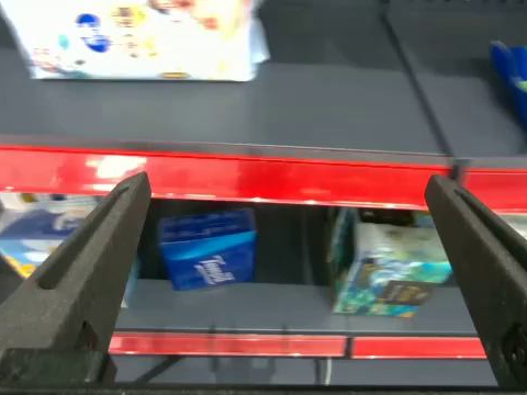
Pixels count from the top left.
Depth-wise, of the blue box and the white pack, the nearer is the white pack.
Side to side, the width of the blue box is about 14.4 cm.
